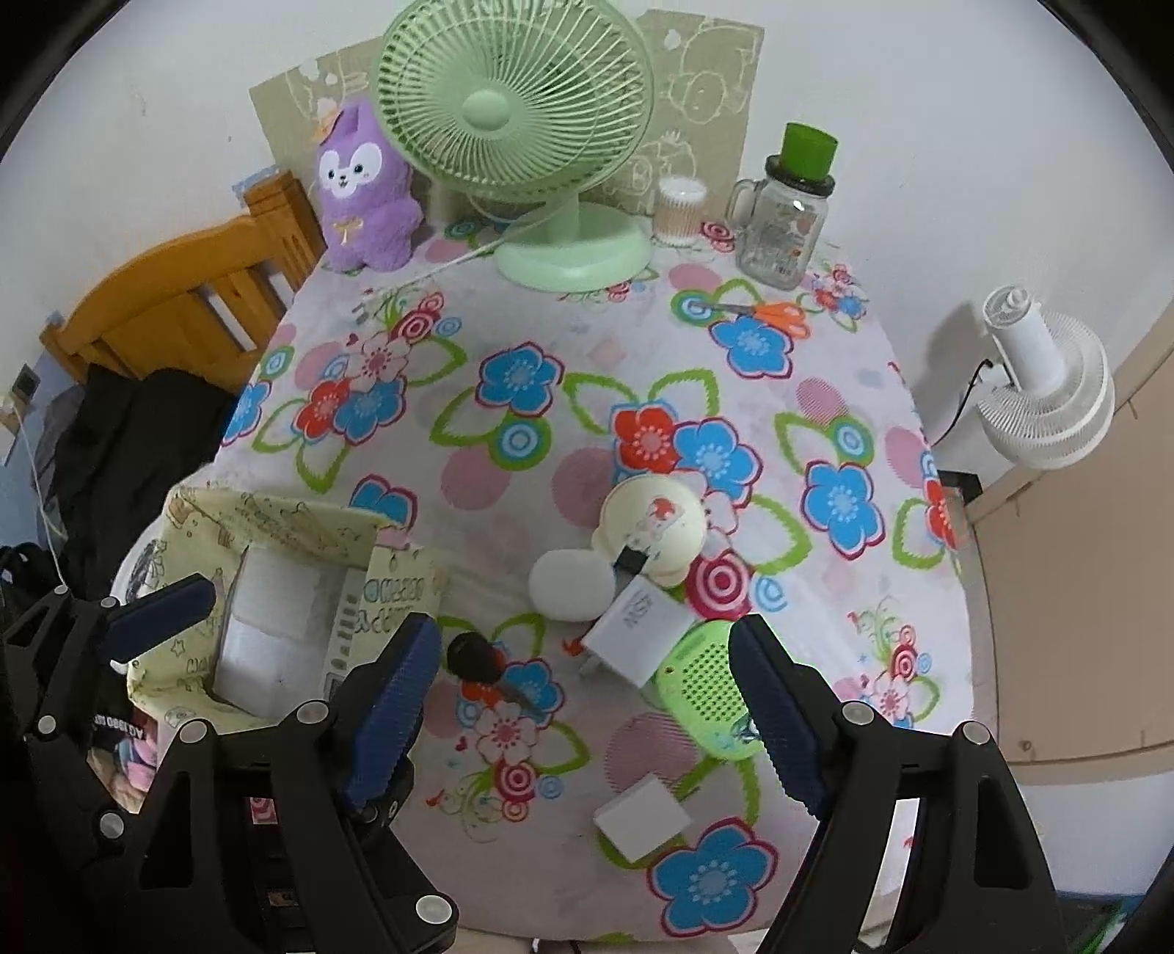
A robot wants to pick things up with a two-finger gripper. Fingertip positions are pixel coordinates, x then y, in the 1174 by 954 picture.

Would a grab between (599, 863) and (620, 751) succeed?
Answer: No

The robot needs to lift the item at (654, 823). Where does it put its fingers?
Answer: [[596, 842], [685, 783]]

